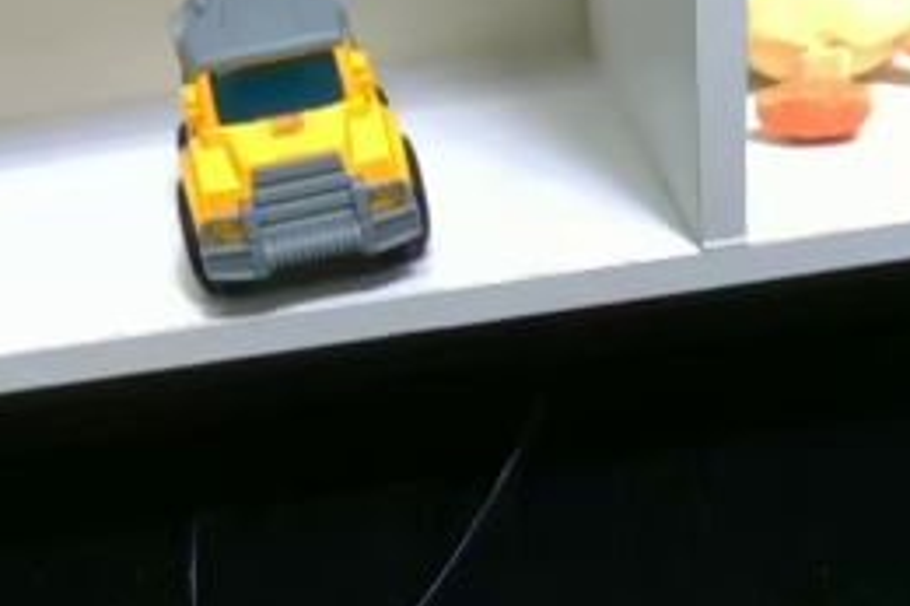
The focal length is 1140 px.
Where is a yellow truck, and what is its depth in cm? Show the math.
Position in the image: (302, 173)
Edge pixels: (179, 140), (386, 101)
Size in pixels = √((386 - 179)² + (140 - 101)²) = 211 px
Real size ≈ 5.5 cm
Depth = focal length · real size / size in pixels = 1140 · 5.5 / 211 = 29.7 cm
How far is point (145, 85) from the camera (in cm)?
45.2
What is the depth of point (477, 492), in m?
0.39
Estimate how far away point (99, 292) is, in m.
0.32
